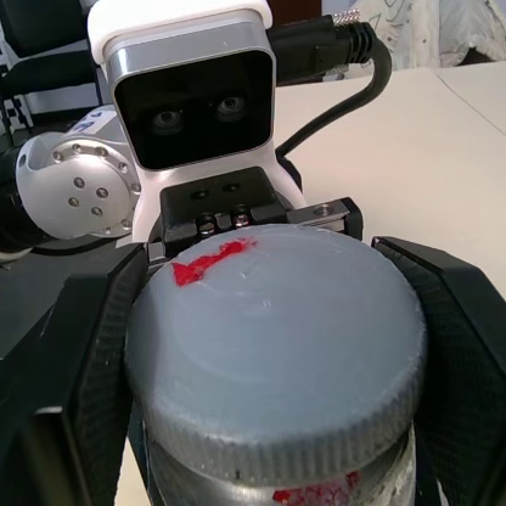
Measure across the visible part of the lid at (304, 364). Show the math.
True size ≈ 4.4 cm
Edges: (127, 364), (425, 364)
Apparent size = 425 − 127 = 298 px
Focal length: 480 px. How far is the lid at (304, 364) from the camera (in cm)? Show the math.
Depth = focal length × true size ÷ apparent size = 480 × 4.4 ÷ 298 = 7.1 cm
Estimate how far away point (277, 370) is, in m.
0.07
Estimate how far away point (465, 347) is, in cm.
6.5
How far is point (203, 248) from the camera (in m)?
0.09
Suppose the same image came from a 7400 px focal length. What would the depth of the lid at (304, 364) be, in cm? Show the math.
Depth = focal length × true size ÷ apparent size = 7400 × 4.4 ÷ 298 = 109.3 cm
